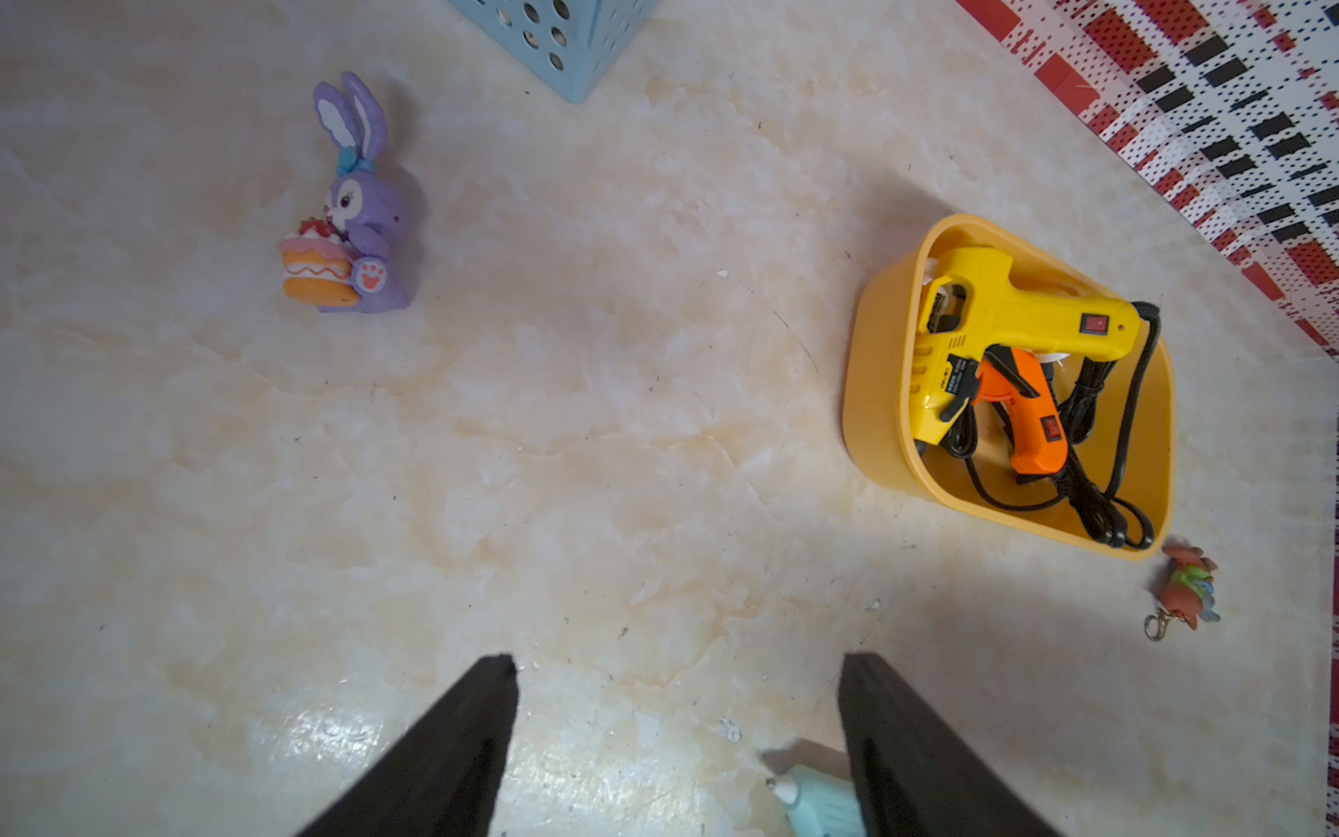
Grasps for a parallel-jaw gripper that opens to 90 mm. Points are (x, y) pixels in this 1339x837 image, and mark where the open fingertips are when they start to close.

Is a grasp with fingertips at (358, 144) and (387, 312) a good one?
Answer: No

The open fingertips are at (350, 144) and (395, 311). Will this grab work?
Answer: No

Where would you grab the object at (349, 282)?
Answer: [[305, 206], [438, 229]]

